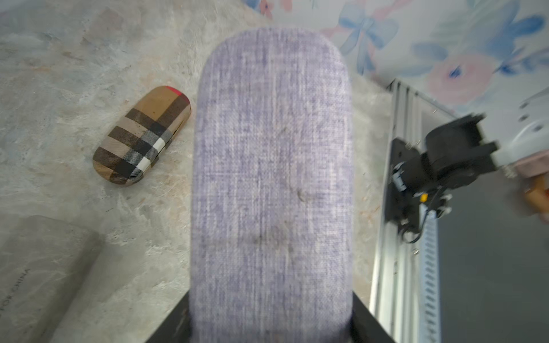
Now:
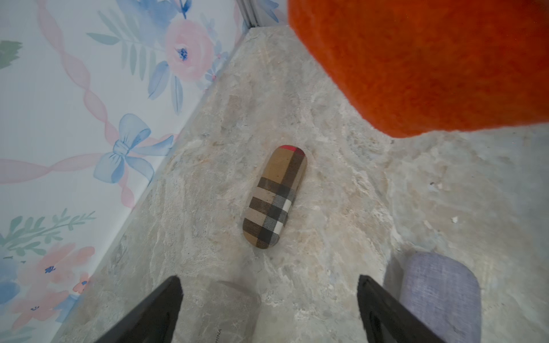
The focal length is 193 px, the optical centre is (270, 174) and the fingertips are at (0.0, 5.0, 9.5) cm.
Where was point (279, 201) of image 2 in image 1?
[150, 138]
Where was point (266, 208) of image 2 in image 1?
[132, 140]
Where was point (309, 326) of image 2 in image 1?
[160, 260]
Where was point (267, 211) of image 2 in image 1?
[132, 144]
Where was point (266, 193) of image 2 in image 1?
[136, 126]
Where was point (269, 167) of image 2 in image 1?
[145, 100]
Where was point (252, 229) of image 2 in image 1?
[108, 160]
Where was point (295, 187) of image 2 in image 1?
[172, 129]
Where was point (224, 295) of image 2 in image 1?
[45, 230]
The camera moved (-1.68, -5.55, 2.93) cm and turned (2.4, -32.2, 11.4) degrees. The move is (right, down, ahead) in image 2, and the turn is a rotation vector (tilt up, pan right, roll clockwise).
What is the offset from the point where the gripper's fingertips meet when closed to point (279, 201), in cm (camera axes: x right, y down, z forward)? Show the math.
In image 1: (150, 138)
Lens distortion: small, but non-square pixels can throw off triangulation
Depth by eye ≈ 28.8 cm
Right of the camera ≈ 1.3 cm
Down from the camera ≈ 3.8 cm
From the fingertips = (right, down, depth) − fingertips = (1.3, 3.8, 28.8) − (0.0, 5.0, 9.5) = (1.3, -1.2, 19.3) cm
Between the fingers? no
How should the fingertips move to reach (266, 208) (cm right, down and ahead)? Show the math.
In image 1: (132, 140)
Lens distortion: small, but non-square pixels can throw off triangulation
Depth by eye ≈ 28.7 cm
Right of the camera ≈ -0.6 cm
Down from the camera ≈ 4.7 cm
From the fingertips = (right, down, depth) − fingertips = (-0.6, 4.7, 28.7) − (0.0, 5.0, 9.5) = (-0.6, -0.3, 19.2) cm
Between the fingers? no
